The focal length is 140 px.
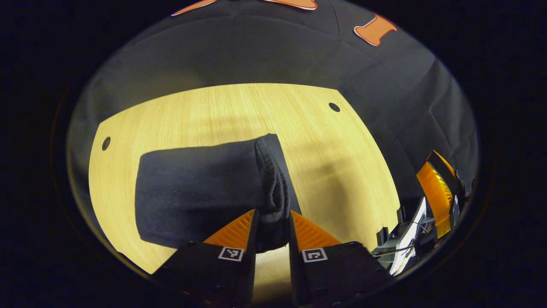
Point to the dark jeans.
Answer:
(201, 188)

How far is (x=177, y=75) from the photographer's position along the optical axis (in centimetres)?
20.0
